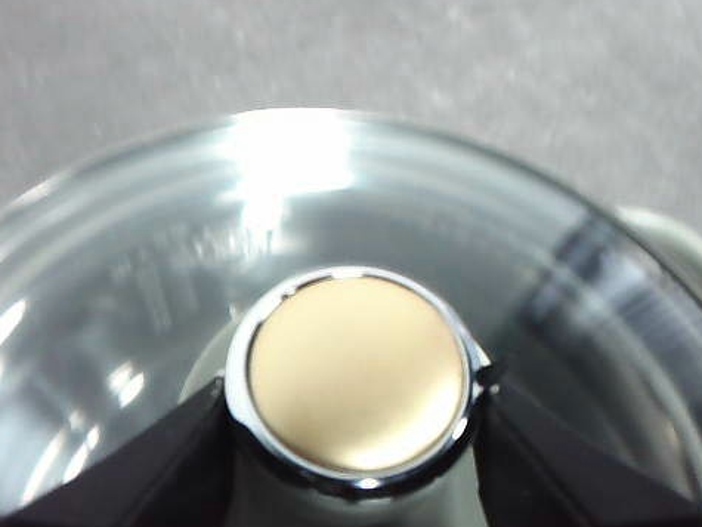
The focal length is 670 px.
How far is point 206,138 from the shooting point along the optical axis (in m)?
0.220

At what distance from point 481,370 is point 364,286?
26 mm

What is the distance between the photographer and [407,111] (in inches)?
16.70

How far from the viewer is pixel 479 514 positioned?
124 mm

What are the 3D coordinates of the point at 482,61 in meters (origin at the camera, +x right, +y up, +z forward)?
(0.089, 0.137, 0.454)

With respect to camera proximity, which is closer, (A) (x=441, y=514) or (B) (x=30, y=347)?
(A) (x=441, y=514)

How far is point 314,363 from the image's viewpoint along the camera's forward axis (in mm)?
113

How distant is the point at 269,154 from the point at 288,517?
0.443 feet

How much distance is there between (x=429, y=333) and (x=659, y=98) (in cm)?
40.3

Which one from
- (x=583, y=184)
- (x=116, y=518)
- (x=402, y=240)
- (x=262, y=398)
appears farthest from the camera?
(x=583, y=184)

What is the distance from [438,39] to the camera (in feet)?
1.519

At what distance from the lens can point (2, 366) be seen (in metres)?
0.193

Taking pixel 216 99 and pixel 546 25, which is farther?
pixel 546 25

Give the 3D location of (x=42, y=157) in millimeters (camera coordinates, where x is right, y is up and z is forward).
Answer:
(-175, 60, 383)

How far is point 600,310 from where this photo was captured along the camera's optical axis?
0.685 ft

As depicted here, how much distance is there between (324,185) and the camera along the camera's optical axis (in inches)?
8.79

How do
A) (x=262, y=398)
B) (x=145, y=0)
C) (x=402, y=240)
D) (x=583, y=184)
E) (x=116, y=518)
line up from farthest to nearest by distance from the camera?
(x=145, y=0) → (x=583, y=184) → (x=402, y=240) → (x=262, y=398) → (x=116, y=518)

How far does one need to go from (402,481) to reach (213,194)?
139 mm

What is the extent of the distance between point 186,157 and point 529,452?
0.160 metres

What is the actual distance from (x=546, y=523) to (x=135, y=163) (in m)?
0.172

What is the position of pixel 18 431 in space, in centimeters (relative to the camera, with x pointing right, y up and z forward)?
(-9.5, -4.8, 19.3)

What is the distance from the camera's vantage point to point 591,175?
16.04 inches

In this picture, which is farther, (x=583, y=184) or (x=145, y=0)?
(x=145, y=0)
